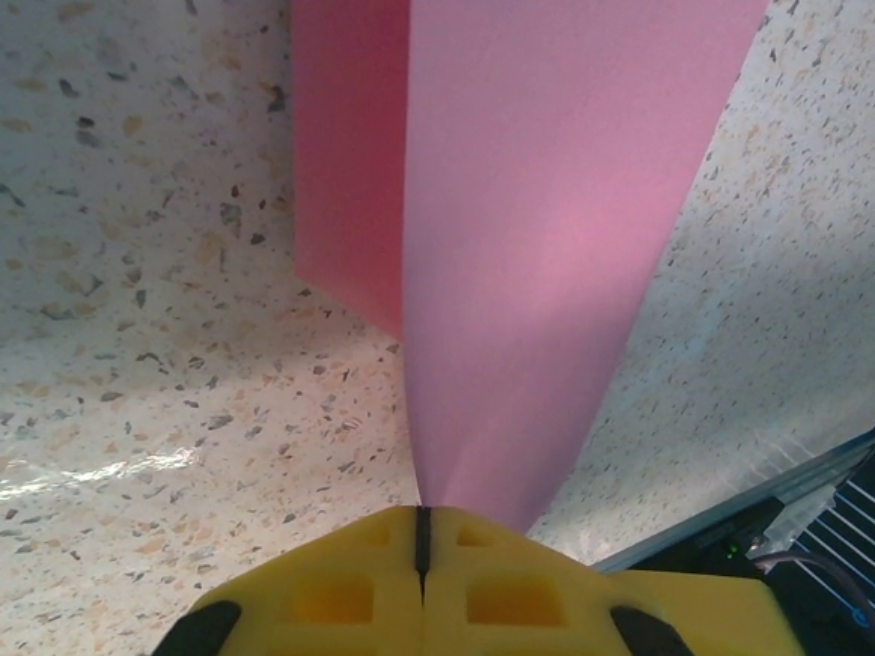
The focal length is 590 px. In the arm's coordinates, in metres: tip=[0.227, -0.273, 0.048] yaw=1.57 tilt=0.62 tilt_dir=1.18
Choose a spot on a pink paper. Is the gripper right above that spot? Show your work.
Pink paper: at (571, 83)
Where the gripper would land: (319, 391)
Offset right in the image ≈ 0.046 m
Offset up in the image ≈ 0.054 m
Image right, in the arm's axes = (cos(yaw), sin(yaw)) = (cos(1.57), sin(1.57)) = (0.001, 1.000)
Image up, in the arm's axes = (-sin(yaw), cos(yaw)) = (-1.000, 0.001)
Move = offset right × image right + offset up × image up = 0.046 × (0.001, 1.000) + 0.054 × (-1.000, 0.001) = (-0.054, 0.046) m
New position = tip + move = (0.227, -0.273) + (-0.054, 0.046) = (0.173, -0.227) m
Length of the move = √((-0.054)² + 0.046²) = 0.071 m
Lined up (within 0.02 m)? 0.071 ≥ 0.02, so no
